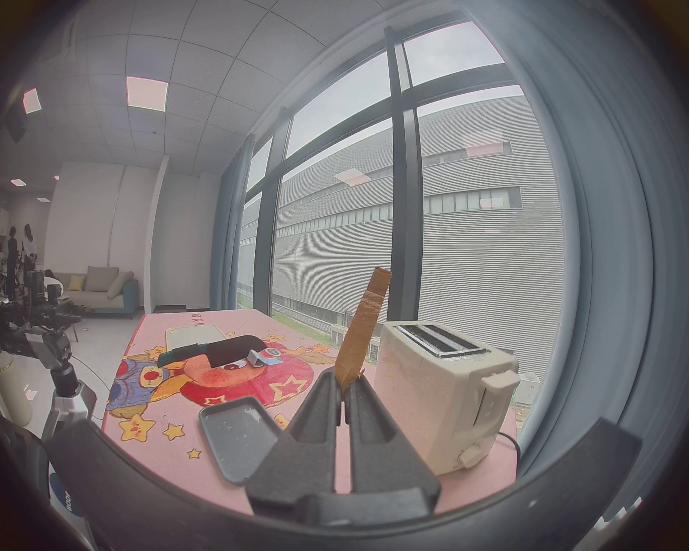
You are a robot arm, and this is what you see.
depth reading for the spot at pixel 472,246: 55.7 cm
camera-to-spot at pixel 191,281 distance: 283.0 cm
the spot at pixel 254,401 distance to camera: 27.6 cm
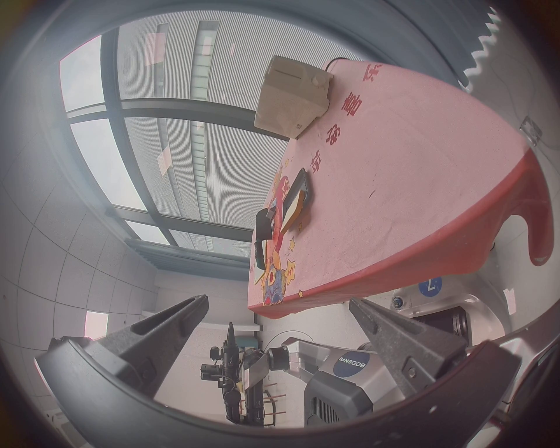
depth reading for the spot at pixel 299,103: 28.4 cm
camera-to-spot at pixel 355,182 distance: 18.9 cm
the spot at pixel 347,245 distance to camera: 18.8 cm
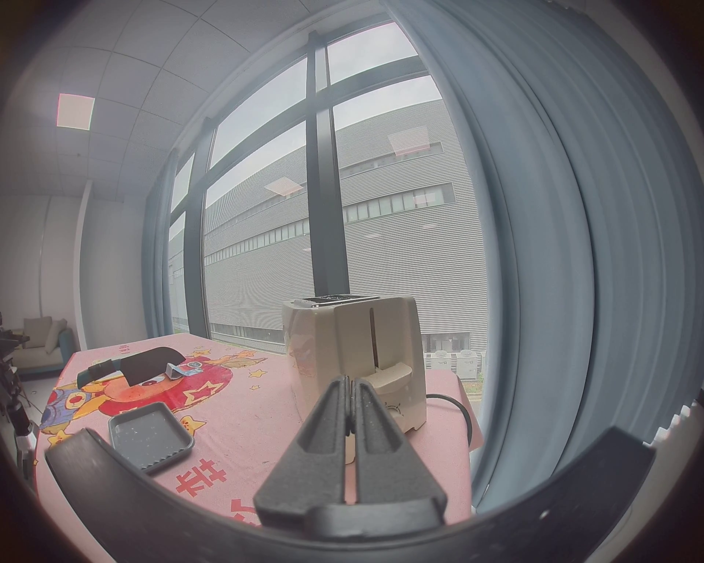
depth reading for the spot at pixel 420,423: 18.6 cm
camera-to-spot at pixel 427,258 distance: 58.3 cm
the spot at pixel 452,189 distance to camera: 52.1 cm
